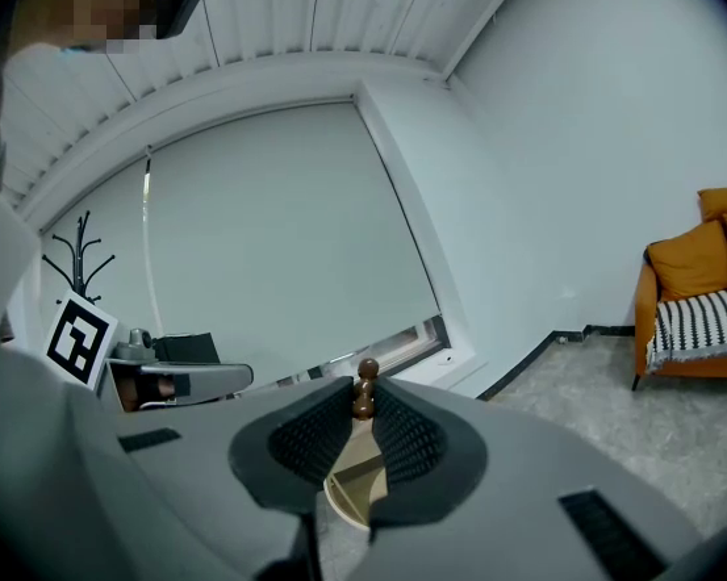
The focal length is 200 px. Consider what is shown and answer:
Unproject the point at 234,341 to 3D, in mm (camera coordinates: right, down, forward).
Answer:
(-727, 290, 999)

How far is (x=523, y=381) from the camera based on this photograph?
1115 millimetres

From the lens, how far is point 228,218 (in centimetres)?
104.0

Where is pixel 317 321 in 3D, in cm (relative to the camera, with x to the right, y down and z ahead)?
(-26.2, 17.7, 111.2)

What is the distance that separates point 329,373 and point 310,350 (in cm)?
34.8

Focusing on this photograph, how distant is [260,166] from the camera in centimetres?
110.6

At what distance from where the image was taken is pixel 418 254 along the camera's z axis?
1296 millimetres

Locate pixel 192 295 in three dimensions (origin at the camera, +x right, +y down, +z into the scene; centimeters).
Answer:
(-100.3, 3.4, 96.2)

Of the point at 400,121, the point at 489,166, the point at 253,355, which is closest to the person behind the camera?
the point at 253,355

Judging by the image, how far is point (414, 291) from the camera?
1.263 metres

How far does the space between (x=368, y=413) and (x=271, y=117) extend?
1880 mm

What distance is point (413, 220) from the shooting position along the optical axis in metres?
1.264

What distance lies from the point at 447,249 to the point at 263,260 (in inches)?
42.63

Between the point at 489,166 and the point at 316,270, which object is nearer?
the point at 316,270

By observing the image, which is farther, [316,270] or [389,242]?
[389,242]

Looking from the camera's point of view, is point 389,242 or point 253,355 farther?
point 389,242

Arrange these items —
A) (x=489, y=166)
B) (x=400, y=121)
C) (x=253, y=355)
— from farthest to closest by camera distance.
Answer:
(x=489, y=166)
(x=400, y=121)
(x=253, y=355)

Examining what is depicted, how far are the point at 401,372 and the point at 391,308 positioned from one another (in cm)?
45.8

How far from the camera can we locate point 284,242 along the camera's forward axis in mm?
1107

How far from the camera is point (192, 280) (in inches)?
38.08

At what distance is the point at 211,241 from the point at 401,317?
4.147ft

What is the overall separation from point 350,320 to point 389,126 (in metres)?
1.323

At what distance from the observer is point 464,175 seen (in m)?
1.213
